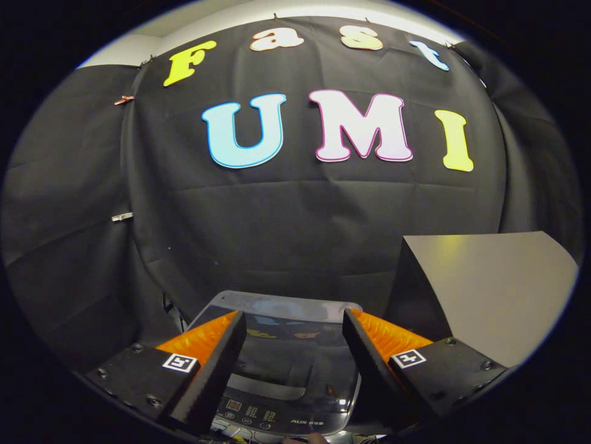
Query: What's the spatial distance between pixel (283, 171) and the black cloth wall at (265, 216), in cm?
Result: 19.0 cm
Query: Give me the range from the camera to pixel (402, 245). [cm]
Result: 26.0 cm
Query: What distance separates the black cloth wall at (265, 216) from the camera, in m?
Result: 0.703 m
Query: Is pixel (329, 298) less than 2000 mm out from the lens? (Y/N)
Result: Y
